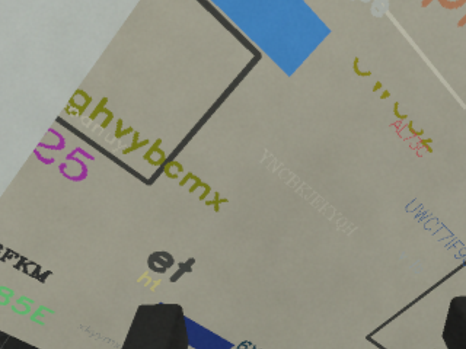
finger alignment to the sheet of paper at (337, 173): Right by 0.9 cm, up by 2.9 cm
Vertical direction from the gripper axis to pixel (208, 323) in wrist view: Down
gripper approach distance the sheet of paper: 3.7 cm
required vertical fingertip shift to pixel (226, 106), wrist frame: Up by 5.3 cm
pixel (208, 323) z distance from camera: 16.4 cm
